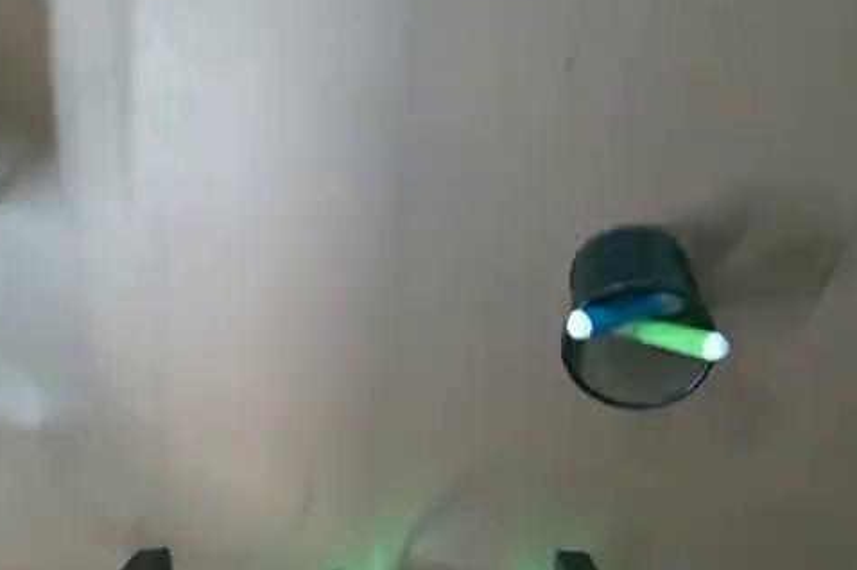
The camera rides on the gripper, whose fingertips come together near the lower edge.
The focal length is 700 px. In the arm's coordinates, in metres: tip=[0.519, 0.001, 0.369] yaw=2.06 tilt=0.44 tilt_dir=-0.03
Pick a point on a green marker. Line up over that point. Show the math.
Green marker: pixel (683, 341)
Spot straight below the gripper: (517, 146)
Error right in the picture ≈ 0.112 m
Error up in the picture ≈ -0.085 m
Picture right, in the arm's axes = (cos(yaw), sin(yaw)) = (cos(2.06), sin(2.06)) = (-0.470, 0.883)
Picture up, in the arm's axes = (-sin(yaw), cos(yaw)) = (-0.883, -0.470)
Move = error right × picture right + error up × picture up = 0.112 × (-0.470, 0.883) + (-0.085) × (-0.883, -0.470) = (0.022, 0.139) m
Goal = tip + move = (0.519, 0.001) + (0.022, 0.139) = (0.541, 0.140) m
Length of the move = √(0.022² + 0.139²) = 0.141 m
Already lined up (within 0.02 m)? 0.141 ≥ 0.02, so no
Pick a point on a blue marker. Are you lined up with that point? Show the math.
Blue marker: pixel (592, 319)
Spot straight below the gripper: (517, 146)
Error right in the picture ≈ 0.058 m
Error up in the picture ≈ -0.072 m
Picture right, in the arm's axes = (cos(yaw), sin(yaw)) = (cos(2.06), sin(2.06)) = (-0.470, 0.883)
Picture up, in the arm's axes = (-sin(yaw), cos(yaw)) = (-0.883, -0.470)
Move = error right × picture right + error up × picture up = 0.058 × (-0.470, 0.883) + (-0.072) × (-0.883, -0.470) = (0.036, 0.085) m
Goal = tip + move = (0.519, 0.001) + (0.036, 0.085) = (0.555, 0.086) m
Length of the move = √(0.036² + 0.085²) = 0.092 m
Lined up (within 0.02 m)? 0.092 ≥ 0.02, so no
